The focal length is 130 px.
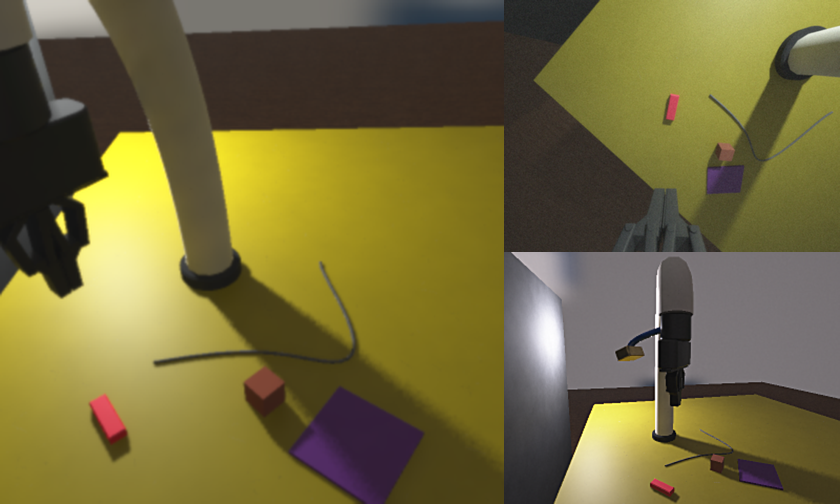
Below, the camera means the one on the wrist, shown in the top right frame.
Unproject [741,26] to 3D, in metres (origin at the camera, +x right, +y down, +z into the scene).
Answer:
(0.128, -0.184, 0.248)

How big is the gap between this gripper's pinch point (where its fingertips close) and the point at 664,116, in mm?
211

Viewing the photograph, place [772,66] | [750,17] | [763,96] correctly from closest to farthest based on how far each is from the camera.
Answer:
[750,17] < [772,66] < [763,96]

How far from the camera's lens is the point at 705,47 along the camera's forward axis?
26.2 centimetres

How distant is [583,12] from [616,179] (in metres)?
1.231

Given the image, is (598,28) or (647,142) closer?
(598,28)

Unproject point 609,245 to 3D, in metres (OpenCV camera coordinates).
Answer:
(-0.778, 1.500, 1.682)

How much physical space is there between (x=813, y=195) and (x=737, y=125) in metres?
0.351

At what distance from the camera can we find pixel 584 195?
4.433 feet

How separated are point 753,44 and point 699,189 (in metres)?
0.386

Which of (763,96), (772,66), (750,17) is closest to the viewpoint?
(750,17)

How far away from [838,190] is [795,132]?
267 millimetres

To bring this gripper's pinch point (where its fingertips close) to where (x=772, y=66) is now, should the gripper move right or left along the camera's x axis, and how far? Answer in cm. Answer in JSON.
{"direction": "right", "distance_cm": 21.0}

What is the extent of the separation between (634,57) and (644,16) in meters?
0.073

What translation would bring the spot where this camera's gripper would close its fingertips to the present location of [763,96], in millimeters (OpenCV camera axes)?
(208, -131, 170)

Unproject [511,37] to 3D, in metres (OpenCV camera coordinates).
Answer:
(-0.996, -0.549, 0.836)

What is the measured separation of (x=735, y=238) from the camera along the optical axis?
1.622 feet

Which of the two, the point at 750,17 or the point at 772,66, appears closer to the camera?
the point at 750,17

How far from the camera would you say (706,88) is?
0.292m

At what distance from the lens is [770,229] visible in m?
0.471

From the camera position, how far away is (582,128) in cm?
106.7

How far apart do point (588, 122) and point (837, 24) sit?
0.541m

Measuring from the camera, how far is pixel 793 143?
1.100ft

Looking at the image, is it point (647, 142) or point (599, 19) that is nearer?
point (599, 19)

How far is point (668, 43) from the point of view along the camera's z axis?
10.24 inches

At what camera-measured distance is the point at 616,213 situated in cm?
145.0
